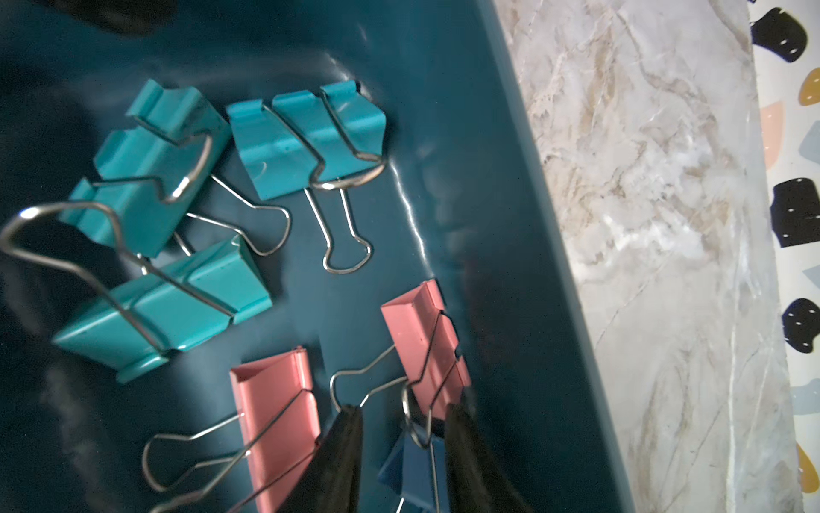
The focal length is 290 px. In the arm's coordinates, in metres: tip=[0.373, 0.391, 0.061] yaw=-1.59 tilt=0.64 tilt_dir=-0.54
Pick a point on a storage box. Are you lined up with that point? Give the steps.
Storage box: at (509, 222)
Where the gripper would land if lowered straight down: (378, 382)
Error right in the picture: about 0.030 m
Error up in the picture: about 0.061 m
Picture right, in the arm's axes = (cos(yaw), sin(yaw)) = (cos(-1.59), sin(-1.59)) = (-0.019, -1.000)
Picture up, in the arm's axes = (-sin(yaw), cos(yaw)) = (1.000, -0.019)
Move = error right * picture right + error up * picture up = 0.030 * (-0.019, -1.000) + 0.061 * (1.000, -0.019) = (0.060, -0.031) m
New position = tip + move = (0.373, 0.391) + (0.060, -0.031) = (0.433, 0.360) m
Distance to move = sqrt(0.060^2 + (-0.031)^2) = 0.068 m
Lined up (within 0.02 m)? 0.068 >= 0.02, so no
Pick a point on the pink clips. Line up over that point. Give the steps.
Pink clips: at (426, 341)
Where the gripper would land if lowered straight down: (378, 382)
Error right in the picture: about 0.018 m
Error up in the picture: about 0.018 m
Picture right, in the arm's axes = (cos(yaw), sin(yaw)) = (cos(-1.59), sin(-1.59)) = (-0.019, -1.000)
Picture up, in the arm's axes = (-sin(yaw), cos(yaw)) = (1.000, -0.019)
Move = error right * picture right + error up * picture up = 0.018 * (-0.019, -1.000) + 0.018 * (1.000, -0.019) = (0.018, -0.018) m
New position = tip + move = (0.373, 0.391) + (0.018, -0.018) = (0.391, 0.373) m
Distance to move = sqrt(0.018^2 + (-0.018)^2) = 0.025 m
Lined up already (within 0.02 m)? 0.025 >= 0.02, so no
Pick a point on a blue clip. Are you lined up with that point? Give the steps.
Blue clip: at (413, 471)
Where the gripper would land if lowered straight down: (378, 382)
Error right in the picture: about 0.014 m
Error up in the picture: about -0.032 m
Picture right, in the arm's axes = (cos(yaw), sin(yaw)) = (cos(-1.59), sin(-1.59)) = (-0.019, -1.000)
Picture up, in the arm's axes = (-sin(yaw), cos(yaw)) = (1.000, -0.019)
Move = error right * picture right + error up * picture up = 0.014 * (-0.019, -1.000) + (-0.032) * (1.000, -0.019) = (-0.032, -0.013) m
New position = tip + move = (0.373, 0.391) + (-0.032, -0.013) = (0.341, 0.378) m
Distance to move = sqrt((-0.032)^2 + (-0.013)^2) = 0.035 m
Lined up (within 0.02 m)? 0.035 >= 0.02, so no
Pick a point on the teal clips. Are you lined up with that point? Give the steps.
Teal clips: at (155, 178)
Where the gripper would land if lowered straight down: (378, 382)
Error right in the picture: about -0.076 m
Error up in the picture: about 0.072 m
Picture right, in the arm's axes = (cos(yaw), sin(yaw)) = (cos(-1.59), sin(-1.59)) = (-0.019, -1.000)
Picture up, in the arm's axes = (-sin(yaw), cos(yaw)) = (1.000, -0.019)
Move = error right * picture right + error up * picture up = -0.076 * (-0.019, -1.000) + 0.072 * (1.000, -0.019) = (0.073, 0.075) m
New position = tip + move = (0.373, 0.391) + (0.073, 0.075) = (0.446, 0.466) m
Distance to move = sqrt(0.073^2 + 0.075^2) = 0.105 m
Lined up (within 0.02 m)? 0.105 >= 0.02, so no
